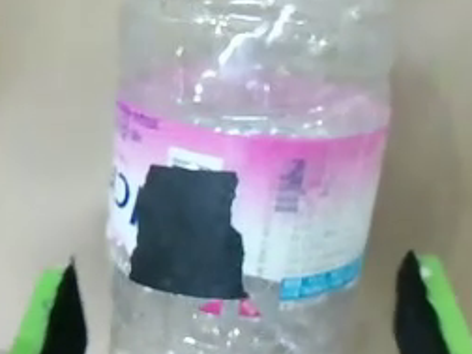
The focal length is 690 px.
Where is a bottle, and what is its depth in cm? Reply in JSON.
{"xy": [253, 83], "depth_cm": 11.5}
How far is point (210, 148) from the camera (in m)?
0.12
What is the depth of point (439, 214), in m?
0.16
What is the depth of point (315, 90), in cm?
11.6
